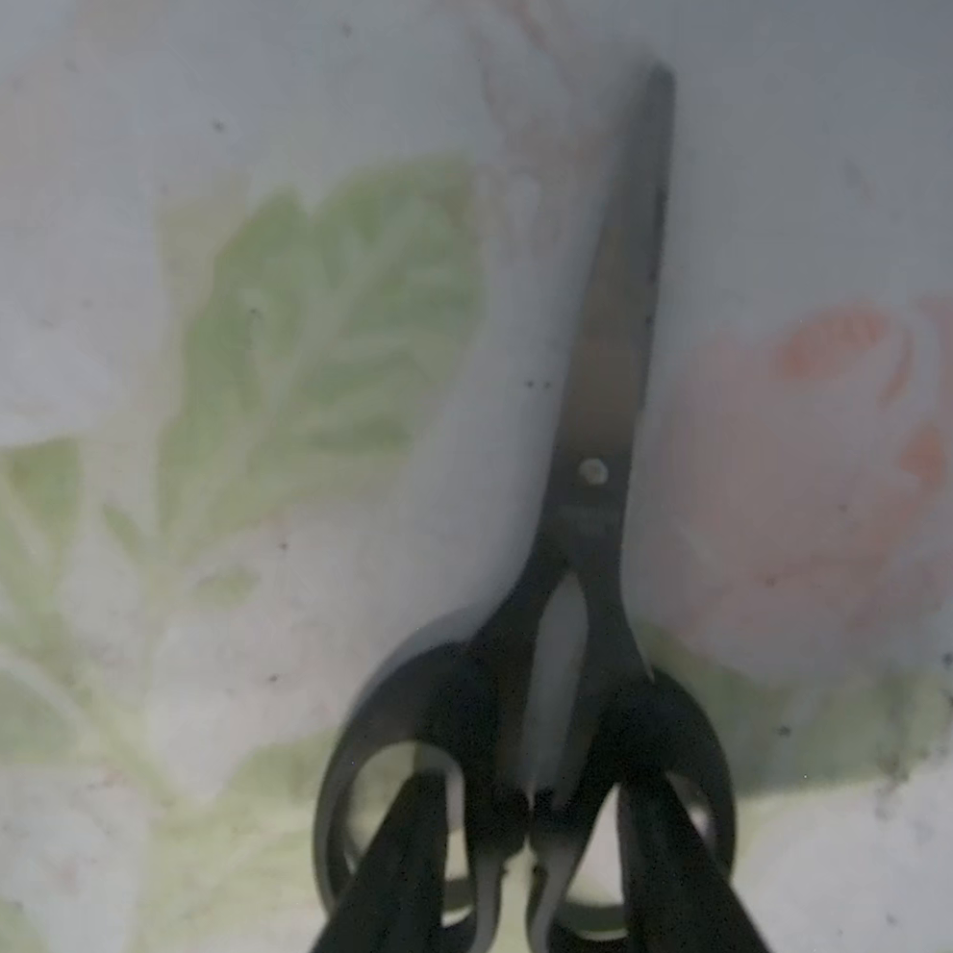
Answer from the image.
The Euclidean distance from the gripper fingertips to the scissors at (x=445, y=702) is 2.2 centimeters.
